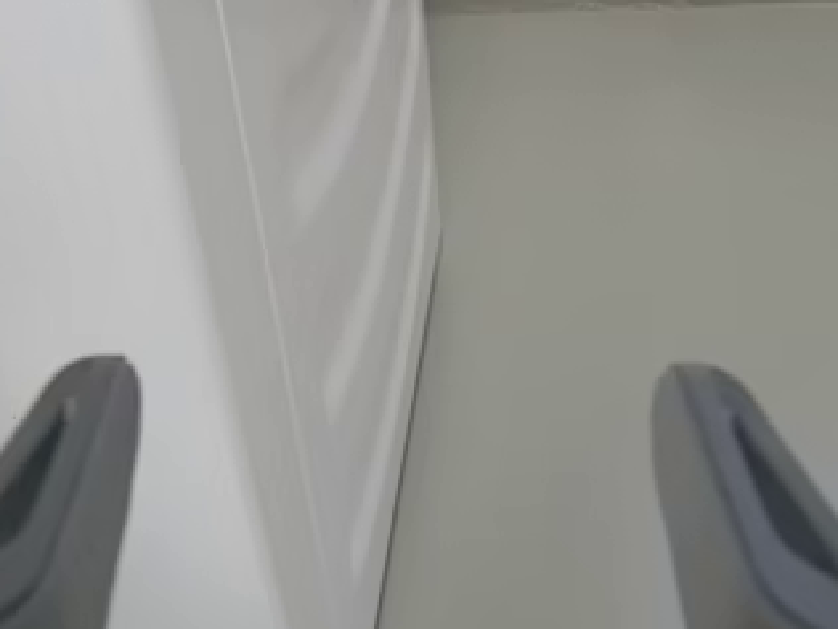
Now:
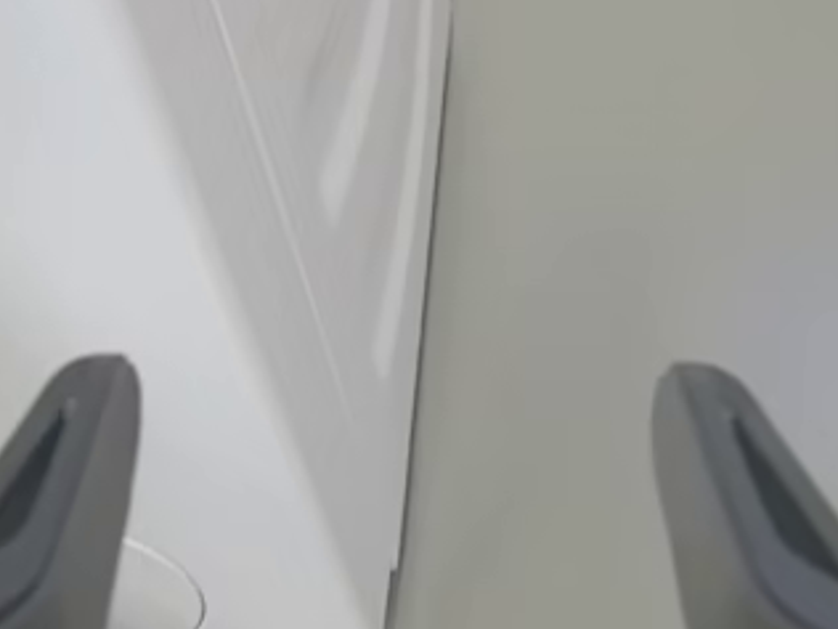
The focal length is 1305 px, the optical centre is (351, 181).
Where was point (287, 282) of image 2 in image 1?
[290, 473]
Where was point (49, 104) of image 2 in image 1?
[121, 309]
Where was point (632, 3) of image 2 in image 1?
[606, 239]
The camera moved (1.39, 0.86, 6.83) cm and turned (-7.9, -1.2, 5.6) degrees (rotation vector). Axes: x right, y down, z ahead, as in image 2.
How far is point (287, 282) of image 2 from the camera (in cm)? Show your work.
Match in image 1: (290, 473)
Lens distortion: small
Without the rotation = (290, 473) rotated by (7.9, 1.2, -5.6) degrees = (338, 292)
Parallax in x = 338 - 287 = 51 px
Pixels from centre = 338 - 351 = -13 px
Depth = (focal length * move right - pixels from centre * move ahead) / parallax = (1305 * 1.39 - (-13) * 6.83) / 51 = (1813.95 - (-88.79)) / 51 = 1902.74 / 51 = 37.3 cm
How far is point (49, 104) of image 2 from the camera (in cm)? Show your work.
Match in image 1: (121, 309)
Lens distortion: small
Without the rotation = (121, 309) rotated by (7.9, 1.2, -5.6) degrees = (155, 149)
Parallax in x = 155 - 49 = 106 px
Pixels from centre = 155 - 351 = -196 px
Depth = (focal length * move right - pixels from centre * move ahead) / parallax = (1305 * 1.39 - (-196) * 6.83) / 106 = (1813.95 - (-1338.68)) / 106 = 3152.63 / 106 = 29.7 cm
